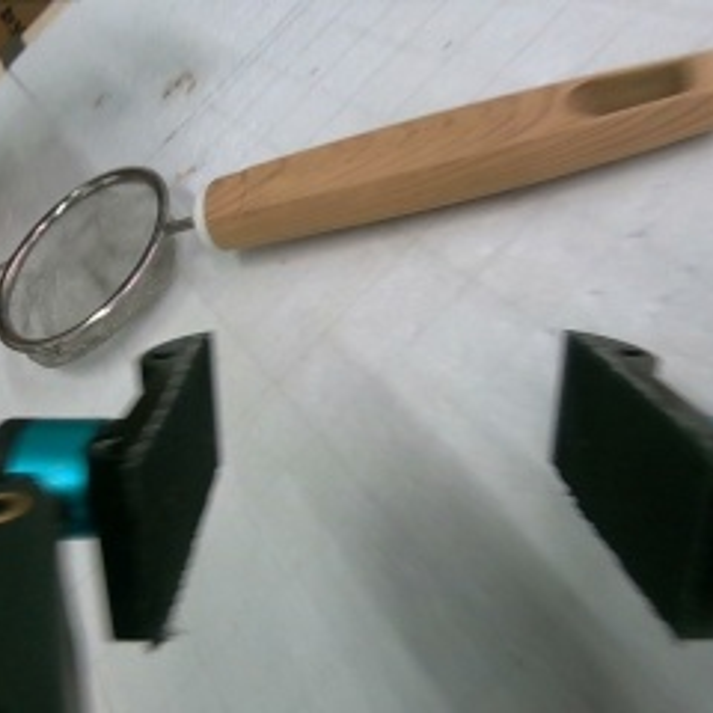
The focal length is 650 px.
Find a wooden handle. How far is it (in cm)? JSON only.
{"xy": [479, 150], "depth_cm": 13.6}
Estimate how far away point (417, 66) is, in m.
0.185
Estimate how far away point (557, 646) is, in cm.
10.0
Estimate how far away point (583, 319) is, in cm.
12.4
